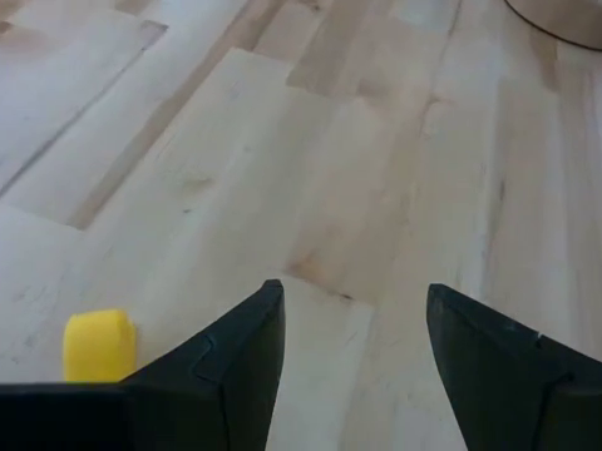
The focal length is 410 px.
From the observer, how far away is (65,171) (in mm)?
190

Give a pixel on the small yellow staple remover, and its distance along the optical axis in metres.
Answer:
[100,345], 0.133 metres

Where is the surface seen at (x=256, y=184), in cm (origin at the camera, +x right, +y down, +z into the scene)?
(-2.1, -1.9, 19.6)

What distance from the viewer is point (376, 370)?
0.155 meters

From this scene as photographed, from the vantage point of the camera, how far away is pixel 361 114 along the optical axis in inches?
9.09

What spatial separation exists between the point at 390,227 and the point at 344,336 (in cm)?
5.8

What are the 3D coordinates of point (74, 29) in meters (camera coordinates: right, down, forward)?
(-0.134, -0.117, 0.247)

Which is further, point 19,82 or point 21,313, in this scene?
point 19,82

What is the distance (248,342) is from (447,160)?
17.9cm

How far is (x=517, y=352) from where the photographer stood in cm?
6.5

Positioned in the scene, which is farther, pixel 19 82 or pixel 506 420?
pixel 19 82

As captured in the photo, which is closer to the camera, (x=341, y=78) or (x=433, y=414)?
(x=433, y=414)

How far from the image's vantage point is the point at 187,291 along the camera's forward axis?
0.540 ft

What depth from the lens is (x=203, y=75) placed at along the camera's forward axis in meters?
0.235

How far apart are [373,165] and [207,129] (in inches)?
3.44

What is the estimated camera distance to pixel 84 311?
6.16 inches

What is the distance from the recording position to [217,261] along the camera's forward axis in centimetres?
17.3

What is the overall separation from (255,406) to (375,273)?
0.356ft
